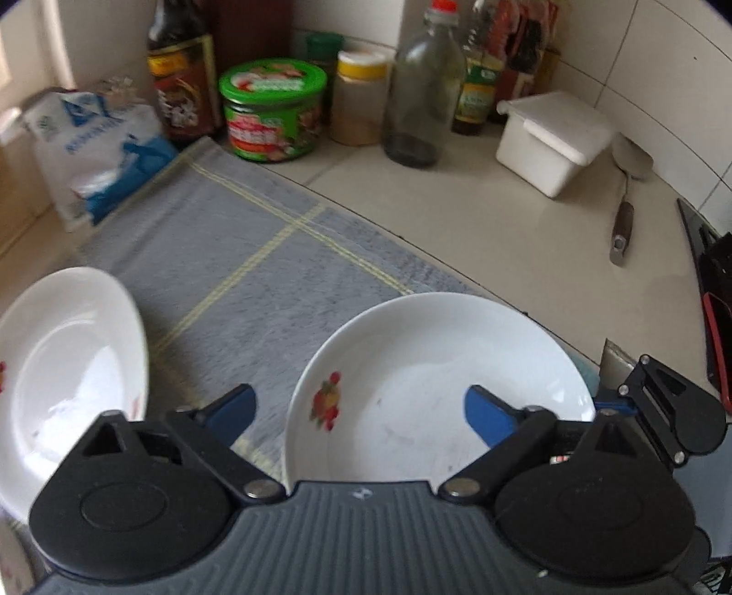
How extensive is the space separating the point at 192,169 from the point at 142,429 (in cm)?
29.1

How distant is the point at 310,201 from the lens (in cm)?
27.8

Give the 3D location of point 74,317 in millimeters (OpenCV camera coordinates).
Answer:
(-214, 10, 187)

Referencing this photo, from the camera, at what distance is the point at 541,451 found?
0.252 feet

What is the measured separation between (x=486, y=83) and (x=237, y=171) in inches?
11.57

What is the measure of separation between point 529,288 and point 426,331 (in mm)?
126

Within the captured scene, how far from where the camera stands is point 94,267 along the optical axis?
223 millimetres

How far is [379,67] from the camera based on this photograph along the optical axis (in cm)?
26.9

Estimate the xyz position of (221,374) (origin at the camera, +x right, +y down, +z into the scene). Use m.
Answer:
(-0.085, 0.042, 0.192)

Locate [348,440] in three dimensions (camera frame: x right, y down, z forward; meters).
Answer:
(-0.007, 0.073, 0.172)

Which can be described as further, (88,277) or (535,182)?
(535,182)

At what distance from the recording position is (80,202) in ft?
0.79

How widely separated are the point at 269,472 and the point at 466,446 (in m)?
0.11

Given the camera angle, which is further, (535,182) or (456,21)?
(535,182)

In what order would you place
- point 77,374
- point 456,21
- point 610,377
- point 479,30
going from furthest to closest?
point 479,30, point 610,377, point 456,21, point 77,374

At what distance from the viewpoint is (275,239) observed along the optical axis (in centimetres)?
25.2

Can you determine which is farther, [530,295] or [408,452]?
[530,295]

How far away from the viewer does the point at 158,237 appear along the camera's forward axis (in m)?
0.24

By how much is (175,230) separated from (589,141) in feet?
1.41

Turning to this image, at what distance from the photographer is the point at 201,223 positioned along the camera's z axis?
25.6cm

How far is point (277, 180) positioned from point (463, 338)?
0.22m

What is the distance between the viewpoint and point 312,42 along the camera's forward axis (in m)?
0.28

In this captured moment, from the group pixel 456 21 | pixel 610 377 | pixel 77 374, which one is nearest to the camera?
pixel 77 374
